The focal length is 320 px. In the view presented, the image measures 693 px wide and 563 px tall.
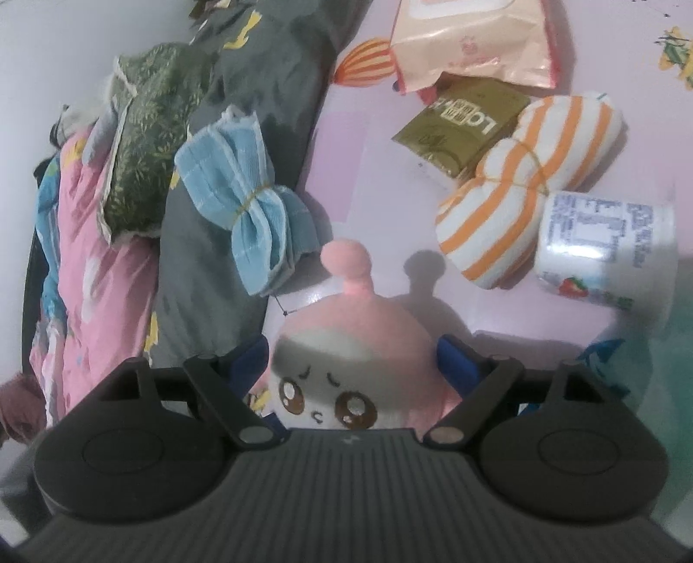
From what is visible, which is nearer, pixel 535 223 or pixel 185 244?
pixel 535 223

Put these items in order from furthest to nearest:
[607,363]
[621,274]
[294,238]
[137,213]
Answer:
[137,213] > [294,238] > [607,363] > [621,274]

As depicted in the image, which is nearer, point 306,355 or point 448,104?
point 306,355

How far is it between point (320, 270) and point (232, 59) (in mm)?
237

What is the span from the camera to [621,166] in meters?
0.12

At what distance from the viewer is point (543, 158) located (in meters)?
0.12

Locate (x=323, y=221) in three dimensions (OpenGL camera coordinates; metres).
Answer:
(-0.023, 0.035, -0.233)

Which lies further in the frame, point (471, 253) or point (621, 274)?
point (471, 253)

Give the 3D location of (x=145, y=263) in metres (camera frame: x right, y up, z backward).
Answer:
(-0.290, 0.008, -0.380)

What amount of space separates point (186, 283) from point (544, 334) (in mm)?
263

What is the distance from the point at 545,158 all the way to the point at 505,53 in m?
0.07

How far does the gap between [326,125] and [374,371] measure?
208mm

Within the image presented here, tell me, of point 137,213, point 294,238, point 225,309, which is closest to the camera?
point 294,238

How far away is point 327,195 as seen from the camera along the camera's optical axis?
0.768 ft

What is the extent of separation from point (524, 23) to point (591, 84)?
0.196 feet

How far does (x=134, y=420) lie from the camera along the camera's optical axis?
0.05 meters

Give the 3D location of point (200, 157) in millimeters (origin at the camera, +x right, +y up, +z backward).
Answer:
(-117, 84, -215)

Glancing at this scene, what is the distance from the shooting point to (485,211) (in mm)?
135

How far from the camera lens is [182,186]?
0.25 m

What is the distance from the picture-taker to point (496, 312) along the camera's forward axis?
15.8 centimetres

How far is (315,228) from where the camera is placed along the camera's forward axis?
0.23m

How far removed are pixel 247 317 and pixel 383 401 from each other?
0.17m

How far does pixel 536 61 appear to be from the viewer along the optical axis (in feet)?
0.43
